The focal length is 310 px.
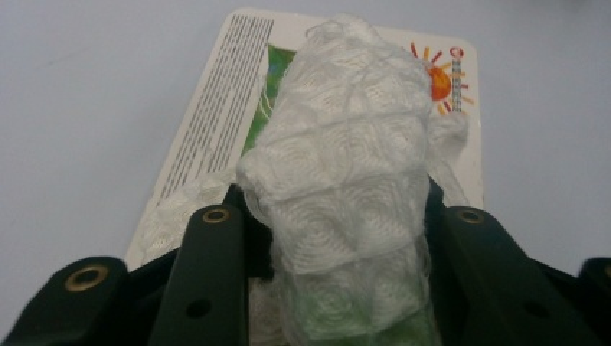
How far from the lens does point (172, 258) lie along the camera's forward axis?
7.3 cm

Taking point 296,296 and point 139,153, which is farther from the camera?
point 139,153

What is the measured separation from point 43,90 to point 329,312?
0.585 feet

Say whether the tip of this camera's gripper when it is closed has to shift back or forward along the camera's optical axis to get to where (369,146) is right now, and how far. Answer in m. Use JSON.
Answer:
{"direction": "back", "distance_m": 0.037}

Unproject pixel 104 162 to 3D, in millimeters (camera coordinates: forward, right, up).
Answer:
(142, -92, 5)

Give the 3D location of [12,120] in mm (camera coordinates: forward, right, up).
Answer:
(150, -142, 26)

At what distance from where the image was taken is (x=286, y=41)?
0.523ft

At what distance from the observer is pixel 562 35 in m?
0.171

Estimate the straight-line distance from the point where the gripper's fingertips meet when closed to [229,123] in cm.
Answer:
5.7

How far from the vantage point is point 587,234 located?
131mm

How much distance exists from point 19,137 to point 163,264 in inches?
5.21

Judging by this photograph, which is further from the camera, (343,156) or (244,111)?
(244,111)

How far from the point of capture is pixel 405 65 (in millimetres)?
91

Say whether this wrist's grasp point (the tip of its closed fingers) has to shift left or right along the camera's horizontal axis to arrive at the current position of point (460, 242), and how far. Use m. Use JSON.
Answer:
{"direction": "right", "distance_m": 0.023}

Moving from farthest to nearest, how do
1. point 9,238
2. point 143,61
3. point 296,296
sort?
point 143,61, point 9,238, point 296,296

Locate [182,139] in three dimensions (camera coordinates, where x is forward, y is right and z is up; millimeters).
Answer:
(140, -55, 15)

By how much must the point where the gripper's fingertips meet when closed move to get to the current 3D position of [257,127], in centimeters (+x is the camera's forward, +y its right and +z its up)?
(2.7, -3.1, 2.2)

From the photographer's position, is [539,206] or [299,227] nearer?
[299,227]

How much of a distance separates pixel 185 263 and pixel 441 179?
9.0cm

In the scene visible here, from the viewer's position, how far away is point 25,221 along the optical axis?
0.432ft

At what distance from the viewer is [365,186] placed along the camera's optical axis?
2.84 inches

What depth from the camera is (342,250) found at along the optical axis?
0.070m

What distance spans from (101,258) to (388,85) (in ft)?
0.258

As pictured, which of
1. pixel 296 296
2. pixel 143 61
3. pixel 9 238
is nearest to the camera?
pixel 296 296

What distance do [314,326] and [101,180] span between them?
0.119 meters

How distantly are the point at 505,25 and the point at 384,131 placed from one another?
15.4cm

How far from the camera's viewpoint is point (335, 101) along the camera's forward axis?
8.1cm
